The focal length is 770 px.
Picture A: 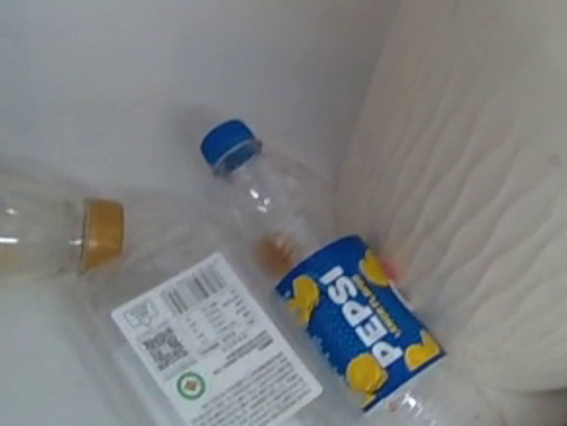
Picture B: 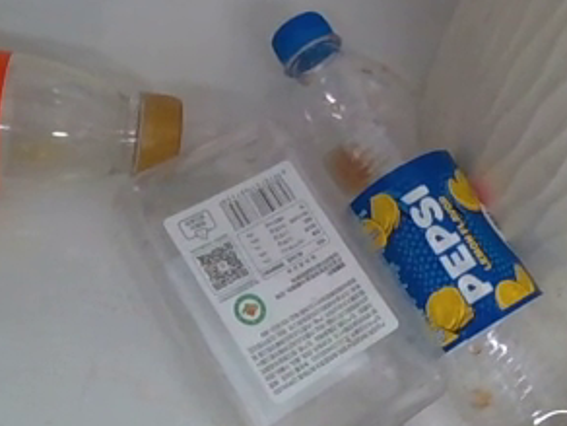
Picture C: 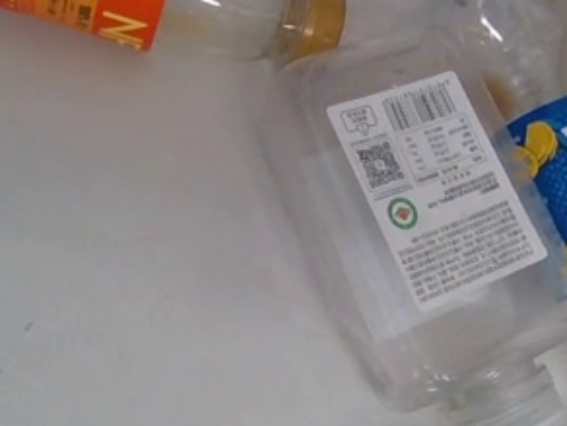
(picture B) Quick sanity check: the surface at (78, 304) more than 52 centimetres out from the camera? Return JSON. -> {"result": false}
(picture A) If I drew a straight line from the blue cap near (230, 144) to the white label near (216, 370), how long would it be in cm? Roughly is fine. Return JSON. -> {"result_cm": 13}
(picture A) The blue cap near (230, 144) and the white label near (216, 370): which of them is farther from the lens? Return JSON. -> {"result": "blue cap"}
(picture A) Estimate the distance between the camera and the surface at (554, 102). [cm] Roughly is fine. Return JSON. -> {"result_cm": 26}
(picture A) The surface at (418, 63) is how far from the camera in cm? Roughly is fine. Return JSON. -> {"result_cm": 31}
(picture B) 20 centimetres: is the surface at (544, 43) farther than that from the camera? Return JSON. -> {"result": true}
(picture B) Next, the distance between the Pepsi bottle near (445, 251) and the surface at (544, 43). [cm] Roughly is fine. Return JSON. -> {"result_cm": 9}
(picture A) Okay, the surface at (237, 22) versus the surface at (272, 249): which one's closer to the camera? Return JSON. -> {"result": "surface at (272, 249)"}
